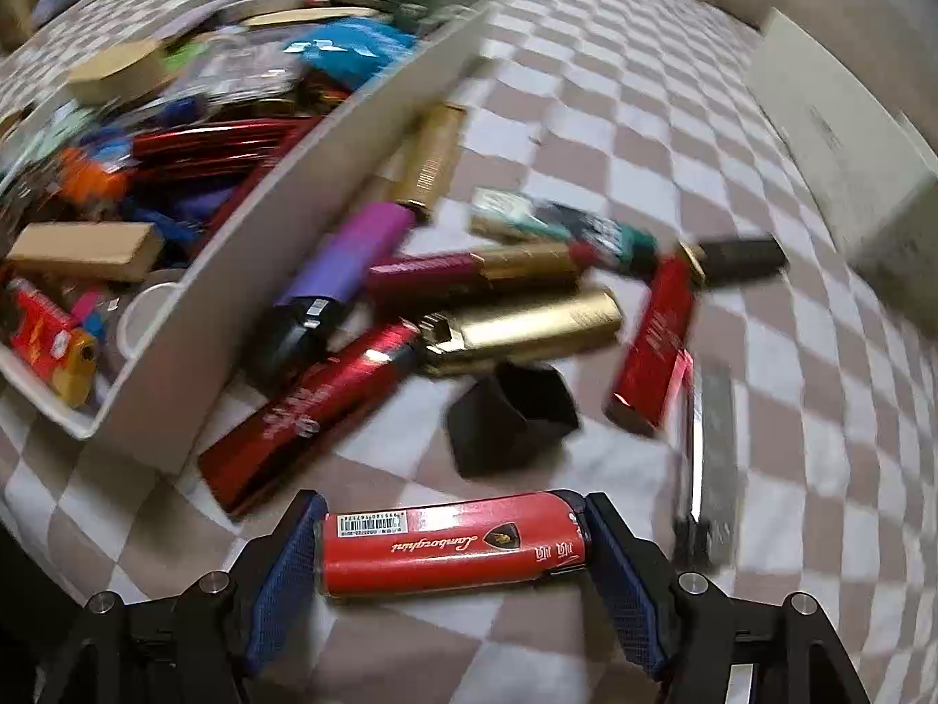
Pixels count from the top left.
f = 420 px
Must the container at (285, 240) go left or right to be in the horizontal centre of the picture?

right

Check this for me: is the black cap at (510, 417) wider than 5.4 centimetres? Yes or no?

no

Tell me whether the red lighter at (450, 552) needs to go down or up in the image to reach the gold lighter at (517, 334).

up

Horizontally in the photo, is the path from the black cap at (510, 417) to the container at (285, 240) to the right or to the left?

left

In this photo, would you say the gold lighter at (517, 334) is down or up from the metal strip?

up

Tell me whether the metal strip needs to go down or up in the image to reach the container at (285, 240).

up

